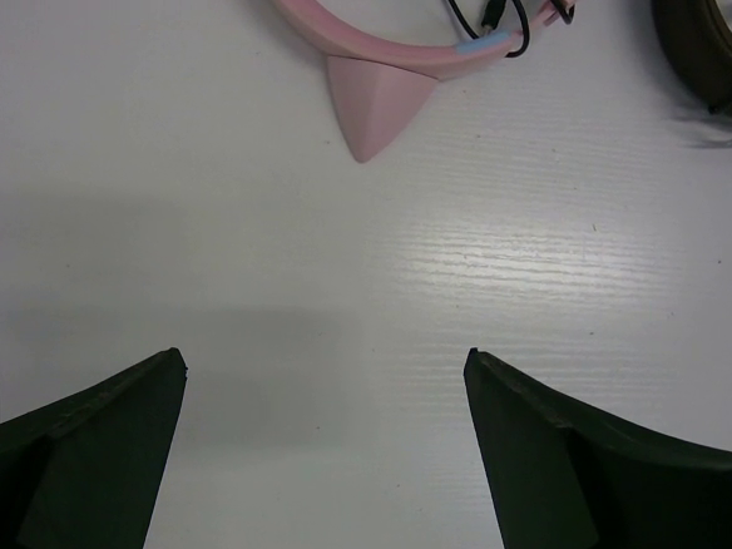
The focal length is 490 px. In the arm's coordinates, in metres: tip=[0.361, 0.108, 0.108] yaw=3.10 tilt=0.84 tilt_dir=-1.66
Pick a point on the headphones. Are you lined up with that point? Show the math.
Headphones: at (384, 80)
Spot straight below the gripper: (322, 331)
Gap right in the image ≈ 0.029 m
Gap up in the image ≈ 0.115 m
Image right, in the arm's axes = (cos(yaw), sin(yaw)) = (cos(3.10), sin(3.10)) = (-0.999, 0.042)
Image up, in the arm's axes = (-sin(yaw), cos(yaw)) = (-0.042, -0.999)
Move = gap right · image right + gap up · image up = 0.029 · (-0.999, 0.042) + 0.115 · (-0.042, -0.999) = (-0.034, -0.114) m
Goal = tip + move = (0.361, 0.108) + (-0.034, -0.114) = (0.327, -0.006) m
Distance to move = √((-0.034)² + (-0.114)²) = 0.119 m
Lined up (within 0.02 m)? 0.119 ≥ 0.02, so no
